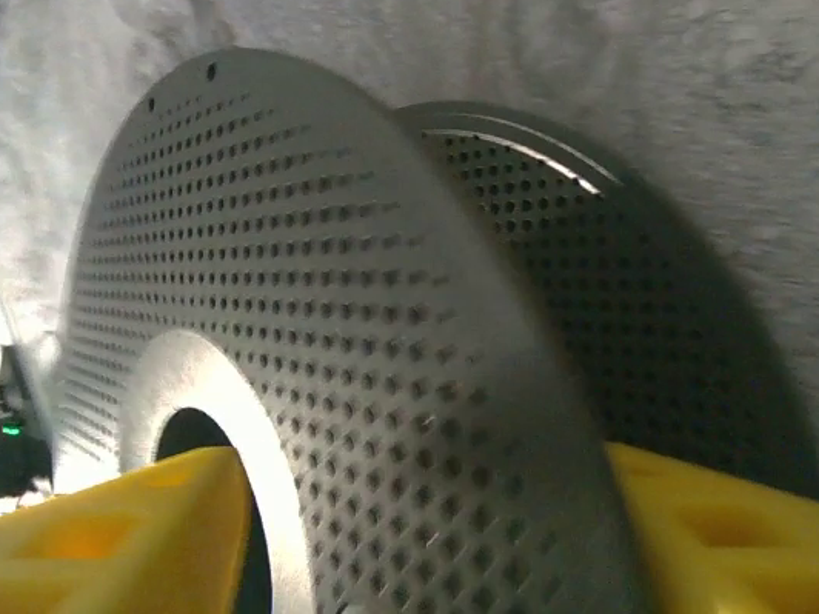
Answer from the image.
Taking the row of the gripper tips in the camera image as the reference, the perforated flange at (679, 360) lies above it.
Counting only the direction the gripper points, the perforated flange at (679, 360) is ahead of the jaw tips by 24 mm.
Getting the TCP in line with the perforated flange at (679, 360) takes 52 mm right and 3 mm up.
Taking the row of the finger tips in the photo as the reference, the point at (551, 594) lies below it.
